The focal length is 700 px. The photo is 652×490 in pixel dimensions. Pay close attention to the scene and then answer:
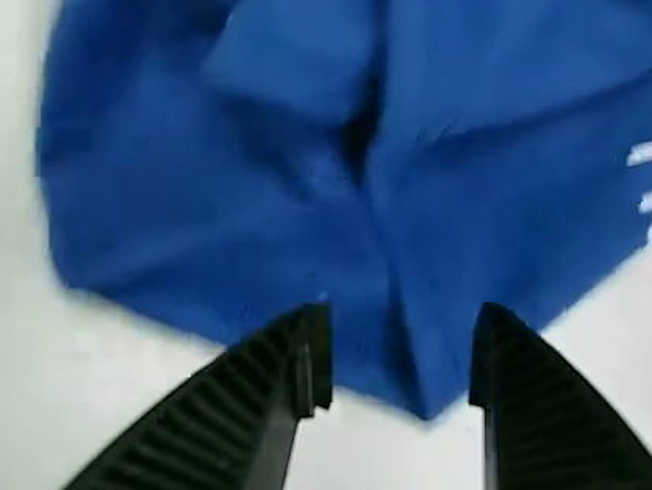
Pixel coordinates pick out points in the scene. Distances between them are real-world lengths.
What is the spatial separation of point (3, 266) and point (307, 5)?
0.128 m

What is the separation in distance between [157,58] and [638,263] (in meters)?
0.151

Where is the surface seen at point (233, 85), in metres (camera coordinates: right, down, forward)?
(-0.026, -0.045, 0.198)

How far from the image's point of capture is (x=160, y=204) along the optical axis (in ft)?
0.708

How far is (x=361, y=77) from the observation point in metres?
0.194

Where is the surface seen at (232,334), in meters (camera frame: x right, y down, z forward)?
(-0.030, 0.028, 0.228)

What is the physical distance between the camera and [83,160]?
0.212m

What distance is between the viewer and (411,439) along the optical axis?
0.763 ft

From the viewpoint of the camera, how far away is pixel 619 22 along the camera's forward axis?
0.184 meters

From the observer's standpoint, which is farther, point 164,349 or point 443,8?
point 164,349

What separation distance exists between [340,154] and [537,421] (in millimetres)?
122

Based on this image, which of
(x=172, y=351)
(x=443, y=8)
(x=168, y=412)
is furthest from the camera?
(x=172, y=351)

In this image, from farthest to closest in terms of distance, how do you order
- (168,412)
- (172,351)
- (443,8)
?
(172,351) → (443,8) → (168,412)

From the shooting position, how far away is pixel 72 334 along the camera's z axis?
0.237 metres

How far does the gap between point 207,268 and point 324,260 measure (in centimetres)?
3.7

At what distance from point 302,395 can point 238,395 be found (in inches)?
0.68

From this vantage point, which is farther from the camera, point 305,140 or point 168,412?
point 305,140

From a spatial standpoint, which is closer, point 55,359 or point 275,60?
point 275,60

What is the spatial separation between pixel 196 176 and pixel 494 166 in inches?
3.47

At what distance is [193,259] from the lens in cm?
22.2

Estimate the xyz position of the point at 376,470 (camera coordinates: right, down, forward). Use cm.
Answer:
(1.7, 7.5, 23.8)

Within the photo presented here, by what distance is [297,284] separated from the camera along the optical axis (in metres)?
0.222

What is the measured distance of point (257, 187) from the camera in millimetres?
212
